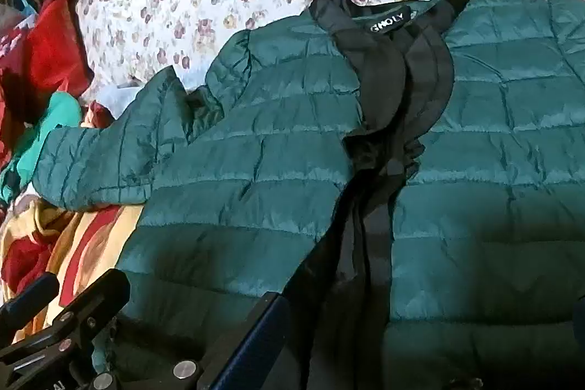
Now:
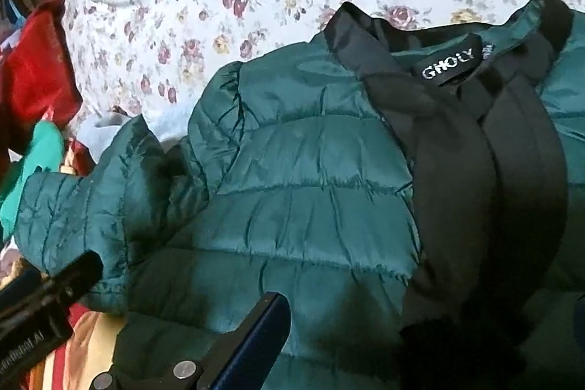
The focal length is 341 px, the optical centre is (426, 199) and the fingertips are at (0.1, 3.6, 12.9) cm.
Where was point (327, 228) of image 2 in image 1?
[307, 115]
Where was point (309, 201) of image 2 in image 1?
[295, 102]
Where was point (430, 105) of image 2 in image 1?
[374, 45]
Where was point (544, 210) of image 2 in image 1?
[438, 93]
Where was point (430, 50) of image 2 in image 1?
[377, 16]
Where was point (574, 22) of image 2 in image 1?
out of view
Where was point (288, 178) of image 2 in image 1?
[282, 94]
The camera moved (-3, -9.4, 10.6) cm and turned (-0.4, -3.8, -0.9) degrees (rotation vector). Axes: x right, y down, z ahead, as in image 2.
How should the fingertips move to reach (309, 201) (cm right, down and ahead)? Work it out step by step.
Same point in image 1: (295, 102)
Lens distortion: too large to triangulate
Estimated depth ≈ 19.5 cm
Right of the camera ≈ -7.0 cm
Down from the camera ≈ 0.1 cm
Offset = (right, down, depth) − fingertips = (-7.0, 0.1, 19.5) − (0.1, 3.6, 12.9) = (-7.1, -3.5, 6.6) cm
Would the fingertips close on that exact spot? no
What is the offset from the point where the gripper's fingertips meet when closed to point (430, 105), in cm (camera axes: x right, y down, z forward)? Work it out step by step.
Same point in image 1: (374, 45)
Lens distortion: too large to triangulate
Estimated depth ≈ 19.4 cm
Right of the camera = (x − centre x) × depth / focal length = (430 − 426) × 19.4 / 341 = 0.2 cm
Down from the camera = (y − centre y) × depth / focal length = (105 − 199) × 19.4 / 341 = -5.3 cm
Offset = (right, down, depth) − fingertips = (0.2, -5.3, 19.4) − (0.1, 3.6, 12.9) = (0.1, -8.9, 6.5) cm
Would the fingertips close on that exact spot? no
